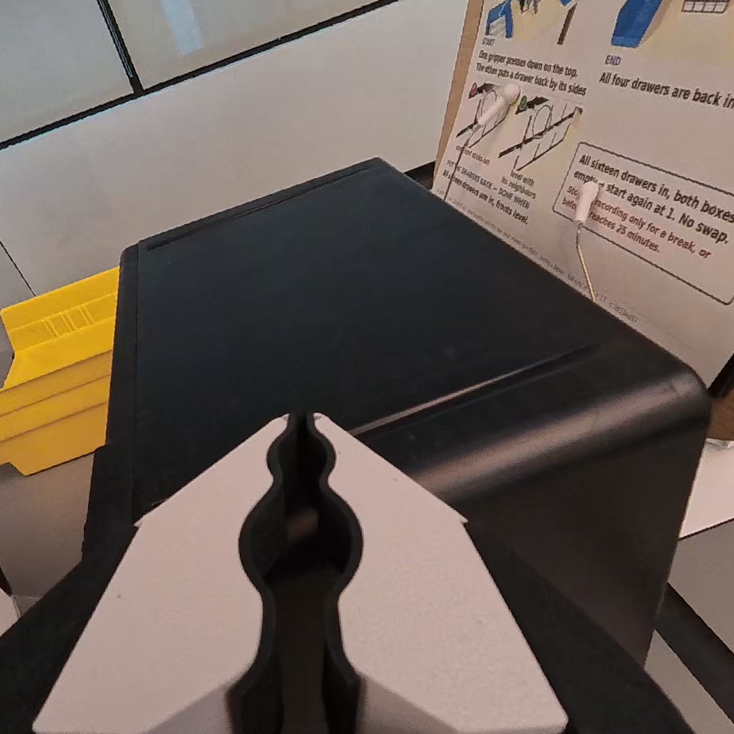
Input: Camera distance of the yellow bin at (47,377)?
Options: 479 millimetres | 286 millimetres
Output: 479 millimetres
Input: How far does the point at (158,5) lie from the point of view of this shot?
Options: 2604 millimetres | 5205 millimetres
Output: 2604 millimetres
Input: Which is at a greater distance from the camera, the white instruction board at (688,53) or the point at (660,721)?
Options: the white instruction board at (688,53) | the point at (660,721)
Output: the white instruction board at (688,53)
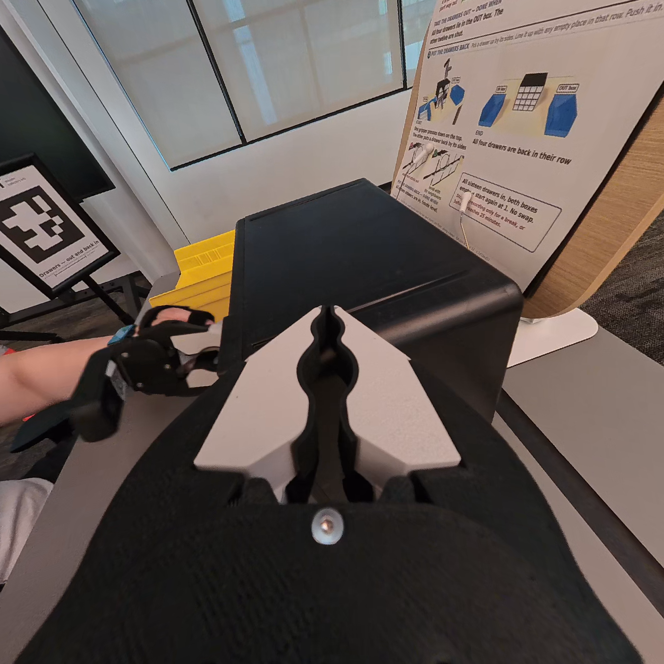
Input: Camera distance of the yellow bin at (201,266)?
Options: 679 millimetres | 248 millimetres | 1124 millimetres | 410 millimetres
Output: 679 millimetres
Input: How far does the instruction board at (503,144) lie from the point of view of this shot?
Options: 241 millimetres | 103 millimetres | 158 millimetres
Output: 241 millimetres
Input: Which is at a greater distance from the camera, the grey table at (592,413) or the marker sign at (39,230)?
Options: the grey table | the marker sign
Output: the marker sign
